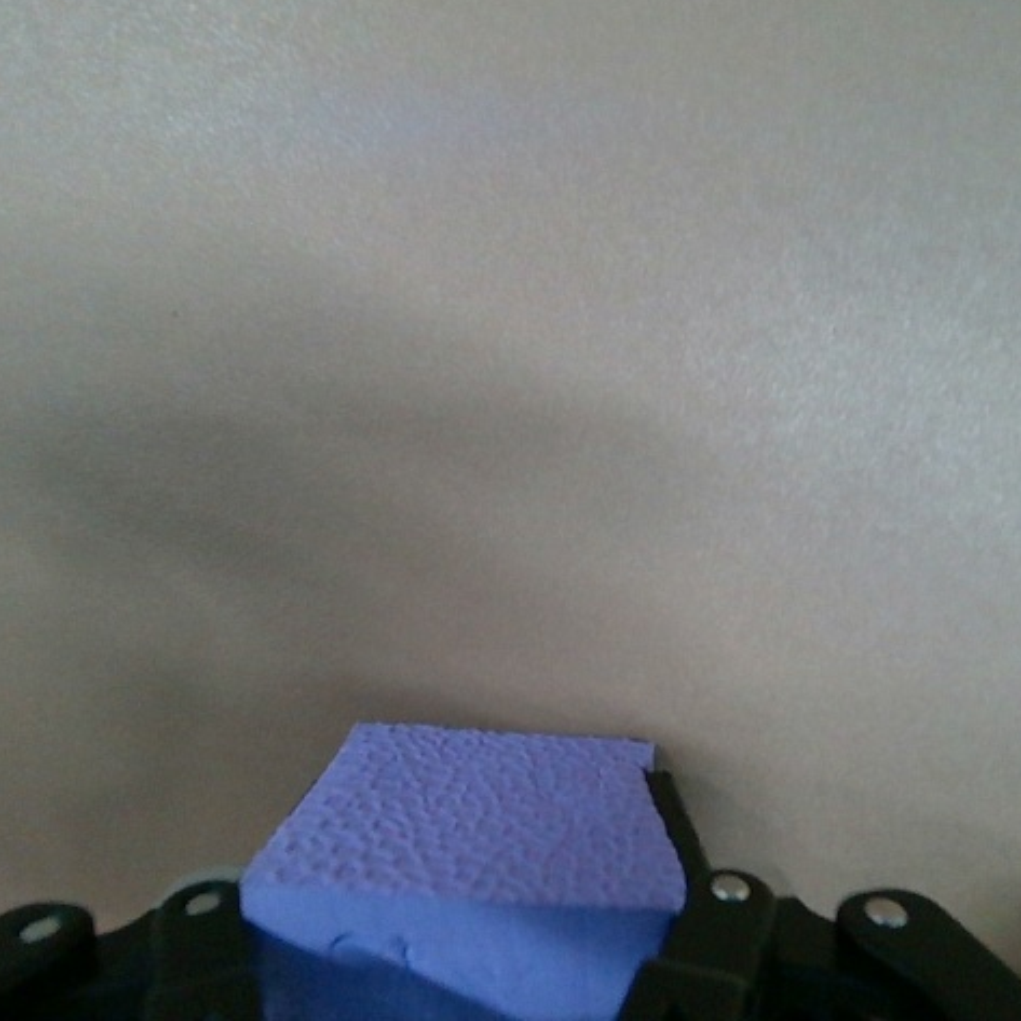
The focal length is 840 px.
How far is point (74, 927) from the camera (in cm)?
10.5
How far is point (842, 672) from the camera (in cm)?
15.4
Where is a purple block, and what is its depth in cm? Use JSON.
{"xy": [504, 868], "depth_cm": 11.0}
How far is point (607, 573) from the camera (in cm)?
15.4
